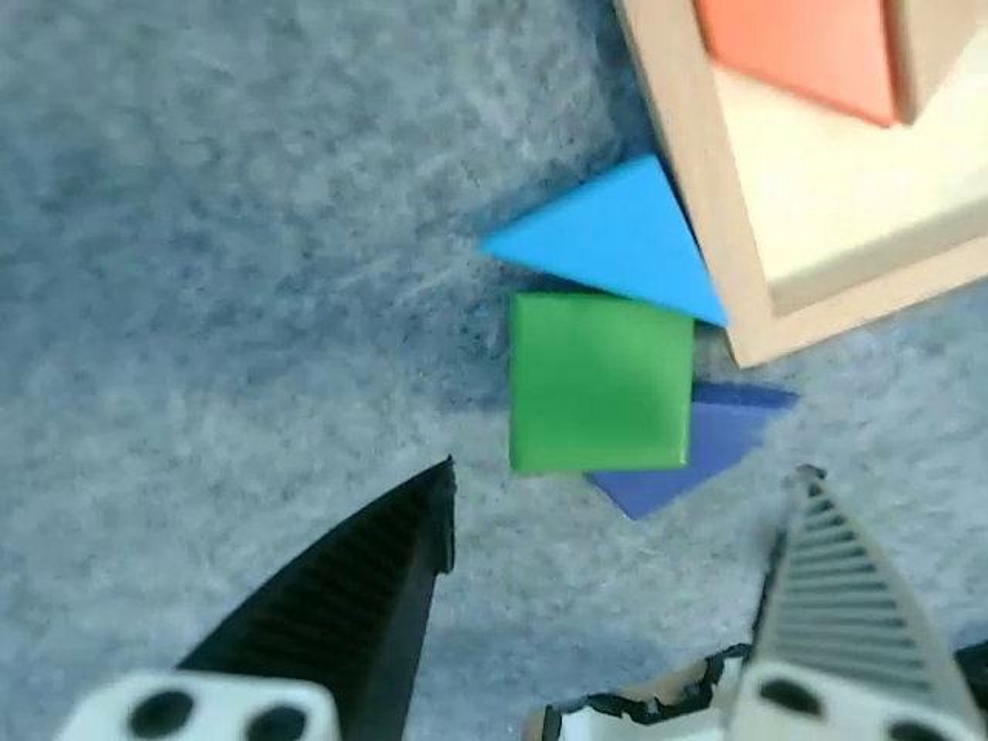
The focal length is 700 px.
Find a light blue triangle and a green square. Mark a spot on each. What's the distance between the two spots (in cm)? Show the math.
Light blue triangle: pixel (613, 241), depth ~ 12.6 cm
Green square: pixel (598, 383), depth ~ 13.8 cm
Gap across the image ~ 2.6 cm
Depth gap = 13.8 - 12.6 = 1.2 cm
Straight-line distance = sqrt(gap across the image**2 + depth gap**2) = sqrt(2.6**2 + 1.2**2) = 2.9 cm
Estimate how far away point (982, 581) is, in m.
0.197
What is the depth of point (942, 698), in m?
0.074
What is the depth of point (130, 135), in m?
0.119
